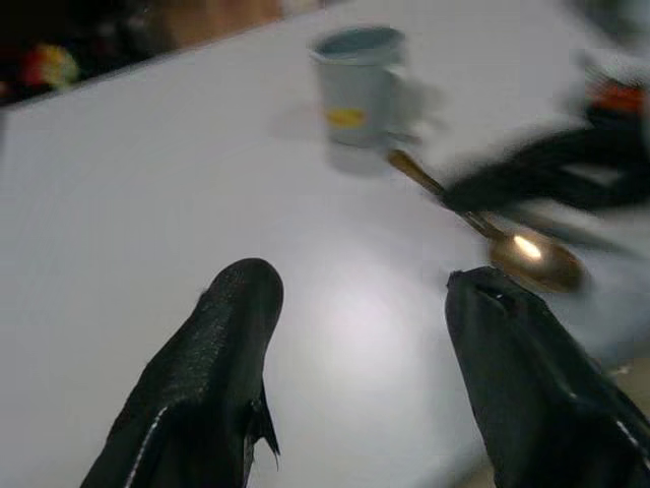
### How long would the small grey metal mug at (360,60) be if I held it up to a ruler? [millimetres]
close to 106mm

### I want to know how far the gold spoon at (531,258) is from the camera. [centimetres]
Close to 23.3cm.

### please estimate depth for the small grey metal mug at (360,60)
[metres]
Depth: 0.311m.

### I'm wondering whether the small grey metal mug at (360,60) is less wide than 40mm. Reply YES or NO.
NO.

